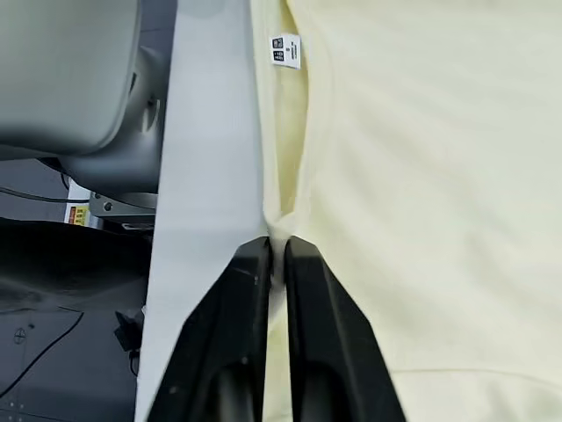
> What's the range from the camera to the small label? Report lengths in cm. Spell it out.
Fifteen centimetres
> Can the hand, opened 3 centimetres, get around the small label?
Yes
